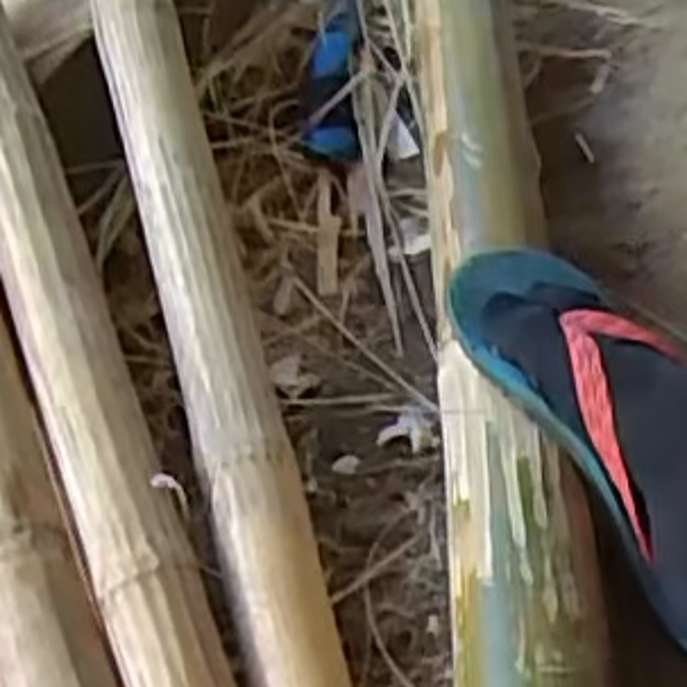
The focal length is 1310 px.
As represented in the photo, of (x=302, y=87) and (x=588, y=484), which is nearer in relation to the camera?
(x=588, y=484)

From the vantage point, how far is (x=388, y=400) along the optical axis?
794 millimetres

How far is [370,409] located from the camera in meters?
0.80

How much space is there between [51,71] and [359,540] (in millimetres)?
387

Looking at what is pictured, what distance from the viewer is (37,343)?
705 millimetres

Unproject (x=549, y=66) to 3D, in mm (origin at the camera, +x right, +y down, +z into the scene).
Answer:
(159, -213, 1010)

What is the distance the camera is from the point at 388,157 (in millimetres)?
982

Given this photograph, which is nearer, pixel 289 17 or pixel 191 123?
pixel 191 123

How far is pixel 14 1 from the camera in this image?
0.94 meters

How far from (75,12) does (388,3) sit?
279 millimetres

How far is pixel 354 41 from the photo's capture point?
3.401ft

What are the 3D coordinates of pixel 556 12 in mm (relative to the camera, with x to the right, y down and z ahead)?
(174, -270, 1069)

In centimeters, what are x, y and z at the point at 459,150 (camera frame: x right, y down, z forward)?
(7.2, -11.9, 81.5)

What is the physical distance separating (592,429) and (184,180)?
0.30 meters

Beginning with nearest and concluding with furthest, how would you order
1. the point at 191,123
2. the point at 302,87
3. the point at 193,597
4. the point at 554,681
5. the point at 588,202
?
the point at 554,681
the point at 193,597
the point at 191,123
the point at 588,202
the point at 302,87

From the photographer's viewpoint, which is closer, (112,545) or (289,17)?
(112,545)

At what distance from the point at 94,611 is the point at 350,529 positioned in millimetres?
171

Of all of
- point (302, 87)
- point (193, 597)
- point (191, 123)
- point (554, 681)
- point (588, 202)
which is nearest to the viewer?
point (554, 681)

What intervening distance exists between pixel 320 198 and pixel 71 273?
272 millimetres

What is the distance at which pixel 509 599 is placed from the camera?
57.2 cm

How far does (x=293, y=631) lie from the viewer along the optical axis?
0.61 m

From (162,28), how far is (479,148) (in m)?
0.22

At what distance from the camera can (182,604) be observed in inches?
24.13
